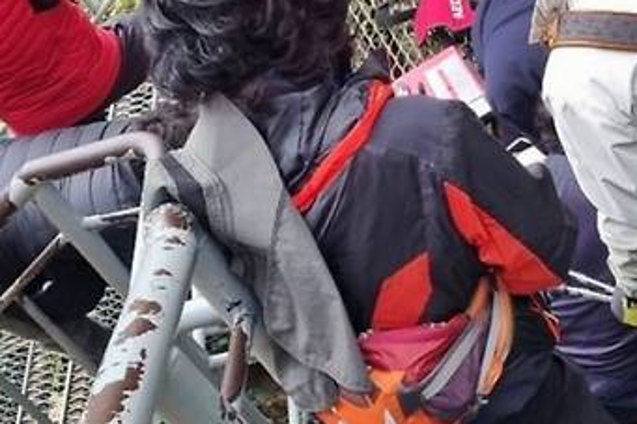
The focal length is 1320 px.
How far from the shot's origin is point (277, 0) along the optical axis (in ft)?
6.04

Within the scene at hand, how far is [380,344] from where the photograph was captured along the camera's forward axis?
6.67ft

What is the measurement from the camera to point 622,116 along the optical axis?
94.1 inches

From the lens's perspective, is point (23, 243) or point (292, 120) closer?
point (292, 120)

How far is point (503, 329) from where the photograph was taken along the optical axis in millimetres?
2141

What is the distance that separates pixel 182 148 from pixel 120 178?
1.16 meters

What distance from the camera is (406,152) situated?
1.89 m

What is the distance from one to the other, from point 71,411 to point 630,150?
7.63 ft

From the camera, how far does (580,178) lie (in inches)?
99.4

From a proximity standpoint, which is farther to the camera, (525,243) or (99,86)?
(99,86)

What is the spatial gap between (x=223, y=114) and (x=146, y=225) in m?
0.26

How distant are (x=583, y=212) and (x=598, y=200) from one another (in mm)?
465

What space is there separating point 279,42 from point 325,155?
0.58 feet

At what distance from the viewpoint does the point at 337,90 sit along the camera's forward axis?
193cm

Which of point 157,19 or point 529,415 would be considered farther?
point 529,415

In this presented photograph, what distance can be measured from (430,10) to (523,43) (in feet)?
3.49

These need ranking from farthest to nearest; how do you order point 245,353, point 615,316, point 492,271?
point 615,316, point 492,271, point 245,353

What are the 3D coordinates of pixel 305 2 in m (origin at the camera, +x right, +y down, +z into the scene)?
(-0.02, -0.30, 1.88)

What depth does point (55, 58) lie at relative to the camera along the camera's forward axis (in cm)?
333

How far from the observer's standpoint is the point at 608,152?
2404 mm

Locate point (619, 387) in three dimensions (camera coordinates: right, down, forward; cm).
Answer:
(71, 42, 319)

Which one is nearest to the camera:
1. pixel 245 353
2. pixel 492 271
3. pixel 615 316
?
pixel 245 353

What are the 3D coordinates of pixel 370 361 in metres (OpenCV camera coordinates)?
(0.08, 0.23, 2.04)
